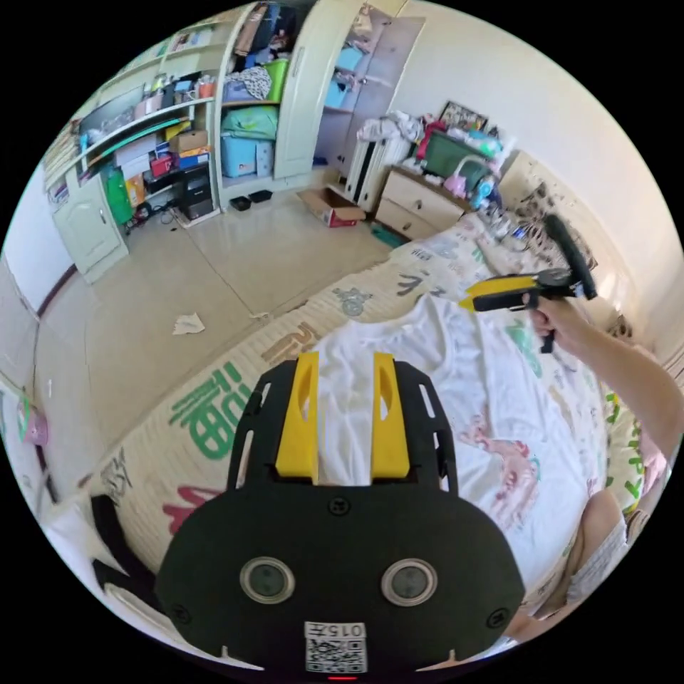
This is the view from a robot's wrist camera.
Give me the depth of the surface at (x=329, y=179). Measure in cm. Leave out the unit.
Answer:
177.5
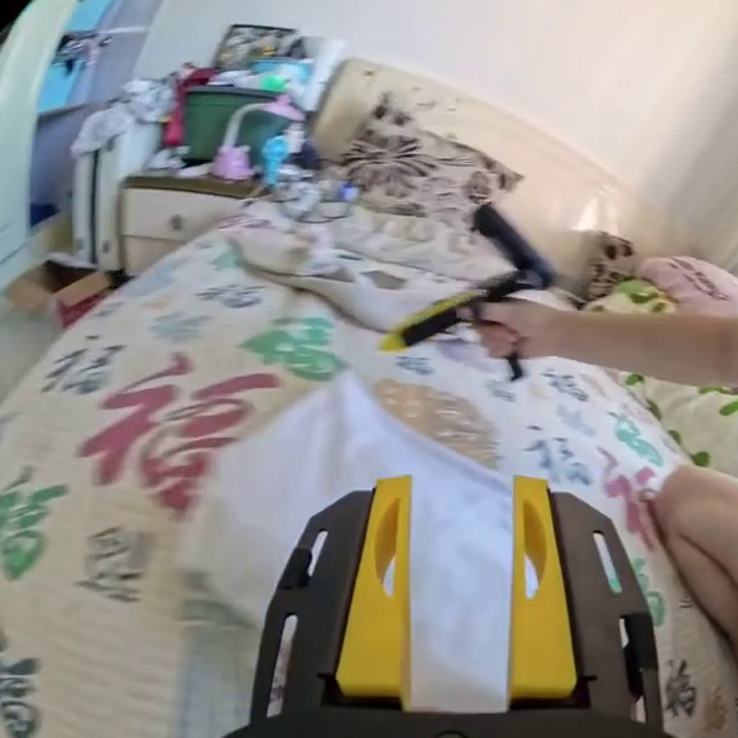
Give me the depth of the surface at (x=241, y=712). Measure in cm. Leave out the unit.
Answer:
18.2
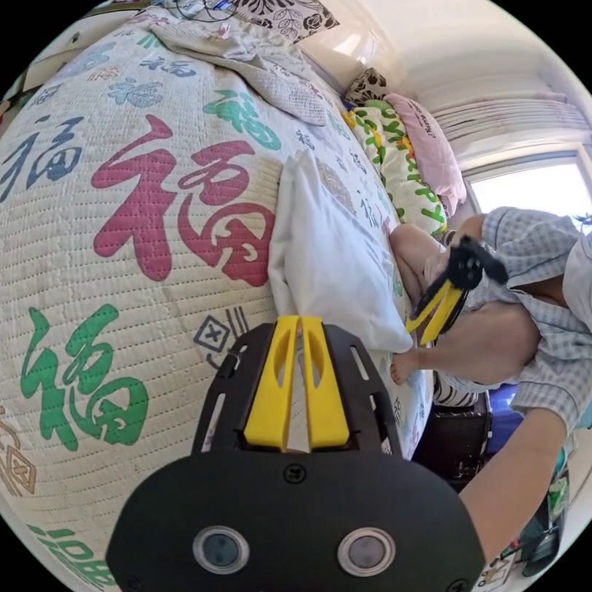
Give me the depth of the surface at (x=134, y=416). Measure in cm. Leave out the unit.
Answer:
11.7
